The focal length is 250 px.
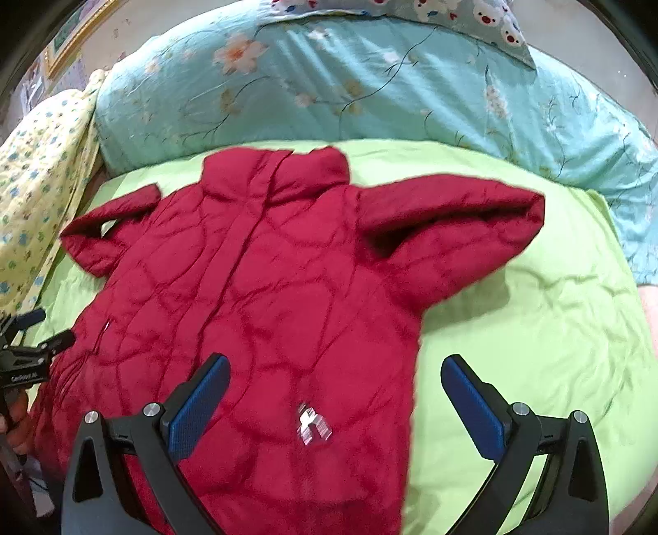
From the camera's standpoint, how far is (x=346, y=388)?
181mm

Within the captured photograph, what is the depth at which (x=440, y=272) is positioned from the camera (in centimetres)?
19.8

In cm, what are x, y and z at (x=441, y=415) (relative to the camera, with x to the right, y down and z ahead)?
(9.6, 12.0, 18.8)

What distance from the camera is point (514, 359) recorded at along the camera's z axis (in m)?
0.204

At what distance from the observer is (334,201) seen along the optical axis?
1.121 feet

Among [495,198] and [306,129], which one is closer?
[495,198]

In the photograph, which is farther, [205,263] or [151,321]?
[205,263]

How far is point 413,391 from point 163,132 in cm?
72.0

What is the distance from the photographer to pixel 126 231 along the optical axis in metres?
0.334

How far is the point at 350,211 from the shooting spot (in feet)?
1.062

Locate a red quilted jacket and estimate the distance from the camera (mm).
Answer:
(267, 288), 258 mm

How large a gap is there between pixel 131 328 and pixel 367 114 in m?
0.530

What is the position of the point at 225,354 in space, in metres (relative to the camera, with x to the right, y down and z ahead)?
(-0.103, 0.069, 0.219)

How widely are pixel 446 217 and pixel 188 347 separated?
0.280 m

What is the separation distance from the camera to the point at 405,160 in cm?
41.5

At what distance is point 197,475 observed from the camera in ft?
0.465

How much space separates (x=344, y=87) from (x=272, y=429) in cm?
53.4

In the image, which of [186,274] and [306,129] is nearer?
[186,274]

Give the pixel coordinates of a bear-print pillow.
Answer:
(473, 16)
